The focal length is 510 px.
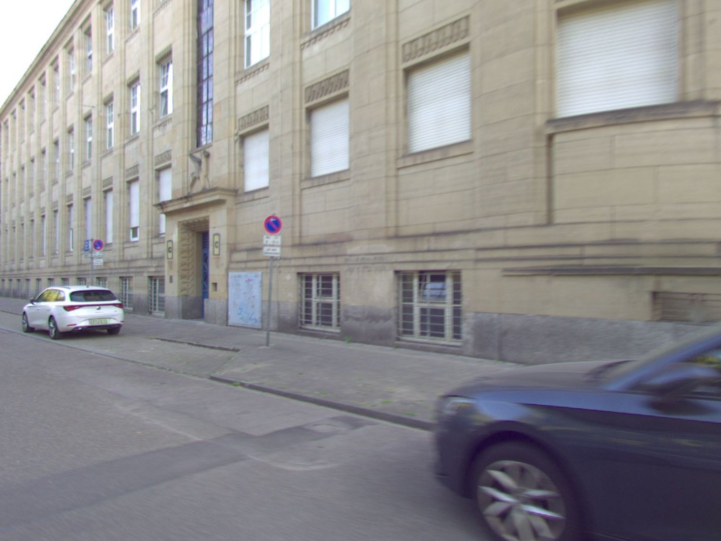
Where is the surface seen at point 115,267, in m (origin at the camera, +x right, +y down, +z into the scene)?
(-11.01, -0.14, 22.86)

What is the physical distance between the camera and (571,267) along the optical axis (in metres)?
7.77

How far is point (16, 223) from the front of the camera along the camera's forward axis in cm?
3968

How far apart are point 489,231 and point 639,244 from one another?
7.70ft

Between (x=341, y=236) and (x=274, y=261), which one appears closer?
(x=341, y=236)

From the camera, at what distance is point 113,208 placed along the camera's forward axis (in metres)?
23.3

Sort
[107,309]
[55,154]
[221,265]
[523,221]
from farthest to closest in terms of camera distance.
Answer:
1. [55,154]
2. [221,265]
3. [107,309]
4. [523,221]

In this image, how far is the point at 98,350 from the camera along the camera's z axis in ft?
38.5

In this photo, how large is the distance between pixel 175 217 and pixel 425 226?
11.1 metres

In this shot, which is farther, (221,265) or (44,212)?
(44,212)

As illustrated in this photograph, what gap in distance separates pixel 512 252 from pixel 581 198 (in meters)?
1.34

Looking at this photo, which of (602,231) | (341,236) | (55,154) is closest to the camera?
(602,231)

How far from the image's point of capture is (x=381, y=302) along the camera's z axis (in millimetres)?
10629

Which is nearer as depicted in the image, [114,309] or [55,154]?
[114,309]

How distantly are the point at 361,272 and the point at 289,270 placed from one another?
2629mm

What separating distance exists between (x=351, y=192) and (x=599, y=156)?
17.8ft

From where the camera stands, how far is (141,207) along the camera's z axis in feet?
68.0

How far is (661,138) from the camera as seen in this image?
7436 millimetres

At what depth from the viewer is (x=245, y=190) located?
15533 millimetres

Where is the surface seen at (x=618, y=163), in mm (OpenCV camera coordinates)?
(3899, -1569, 7643)

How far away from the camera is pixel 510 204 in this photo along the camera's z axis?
8.61 meters

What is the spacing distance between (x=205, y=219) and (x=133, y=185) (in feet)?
26.5

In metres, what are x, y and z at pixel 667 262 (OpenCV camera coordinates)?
(4.42, -0.11, 7.27)
